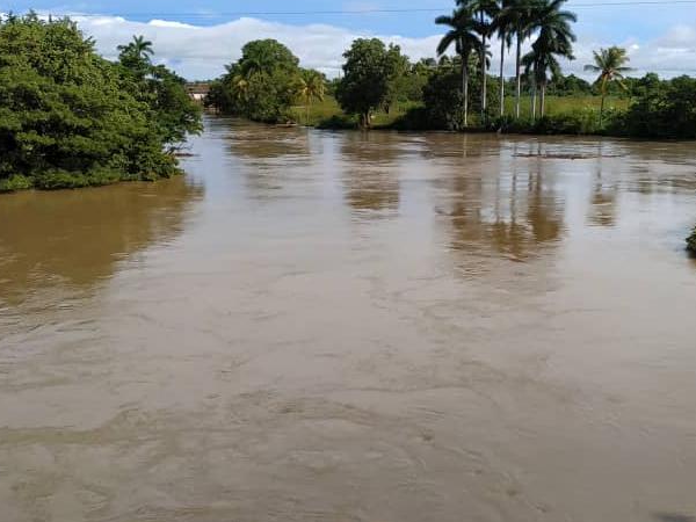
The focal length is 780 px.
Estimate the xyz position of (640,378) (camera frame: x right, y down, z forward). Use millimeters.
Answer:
(3285, 1319, 8772)

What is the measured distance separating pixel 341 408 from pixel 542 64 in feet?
179

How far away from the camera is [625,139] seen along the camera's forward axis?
5594 cm

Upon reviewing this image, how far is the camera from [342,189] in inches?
1052

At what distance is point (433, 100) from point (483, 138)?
1301cm

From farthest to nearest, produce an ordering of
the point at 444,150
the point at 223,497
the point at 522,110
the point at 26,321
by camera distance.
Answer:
the point at 522,110 → the point at 444,150 → the point at 26,321 → the point at 223,497

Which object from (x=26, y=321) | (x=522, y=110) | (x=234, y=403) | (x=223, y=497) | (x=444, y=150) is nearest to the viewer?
(x=223, y=497)

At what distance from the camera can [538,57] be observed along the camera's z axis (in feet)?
189

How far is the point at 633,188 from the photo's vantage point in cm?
2661

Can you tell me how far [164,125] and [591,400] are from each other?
26.1m

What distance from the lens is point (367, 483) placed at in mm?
6497

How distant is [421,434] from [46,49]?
2411 centimetres

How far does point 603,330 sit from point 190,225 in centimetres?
1166

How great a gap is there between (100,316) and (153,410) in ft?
12.5

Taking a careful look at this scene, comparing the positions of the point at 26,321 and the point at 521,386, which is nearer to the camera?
the point at 521,386

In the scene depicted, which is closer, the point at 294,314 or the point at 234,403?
the point at 234,403

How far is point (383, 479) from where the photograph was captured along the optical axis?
21.5 feet

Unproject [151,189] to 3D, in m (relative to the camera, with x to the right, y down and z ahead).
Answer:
(-6.67, -2.43, 26.60)

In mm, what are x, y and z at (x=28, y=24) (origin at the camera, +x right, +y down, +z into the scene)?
(-11532, -8524, 28187)

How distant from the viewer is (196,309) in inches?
461

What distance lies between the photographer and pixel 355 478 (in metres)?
6.58

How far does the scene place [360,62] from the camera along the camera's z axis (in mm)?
68878

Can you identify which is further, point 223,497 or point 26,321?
point 26,321
